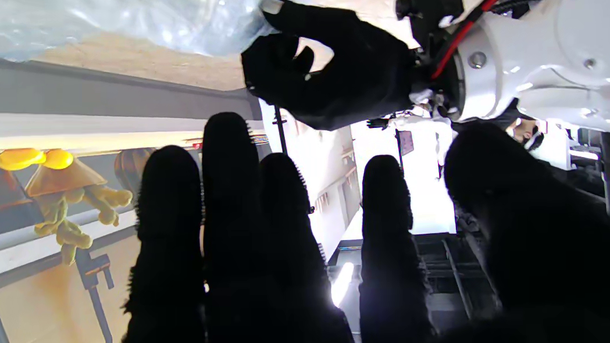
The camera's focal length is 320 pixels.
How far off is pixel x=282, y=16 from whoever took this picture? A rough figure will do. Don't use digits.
twenty-three centimetres
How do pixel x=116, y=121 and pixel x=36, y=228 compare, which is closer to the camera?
pixel x=36, y=228
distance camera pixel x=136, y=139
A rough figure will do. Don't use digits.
sixty centimetres
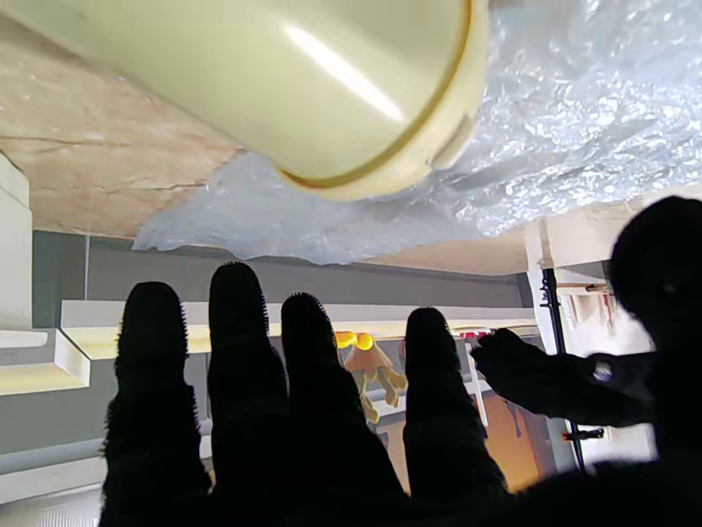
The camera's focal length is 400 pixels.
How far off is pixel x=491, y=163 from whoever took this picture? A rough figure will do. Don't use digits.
thirty-three centimetres
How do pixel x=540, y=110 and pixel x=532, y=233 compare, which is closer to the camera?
pixel x=540, y=110
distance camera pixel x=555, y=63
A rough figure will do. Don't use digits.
twenty-two centimetres
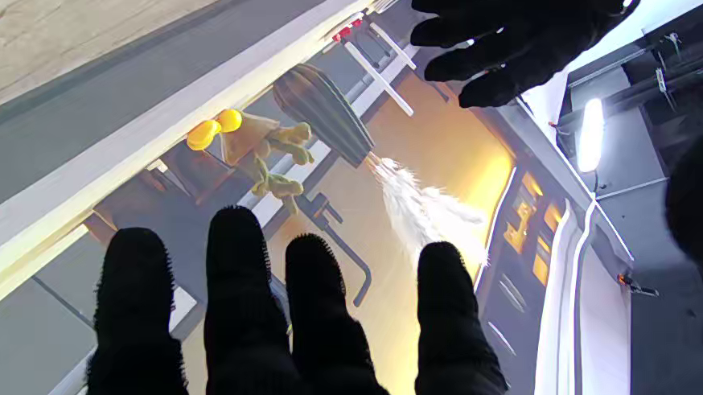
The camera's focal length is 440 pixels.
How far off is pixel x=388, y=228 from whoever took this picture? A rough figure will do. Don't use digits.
seventy-one centimetres
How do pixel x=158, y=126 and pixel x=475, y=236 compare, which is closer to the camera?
pixel x=158, y=126
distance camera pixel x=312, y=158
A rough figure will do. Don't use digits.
sixty-six centimetres
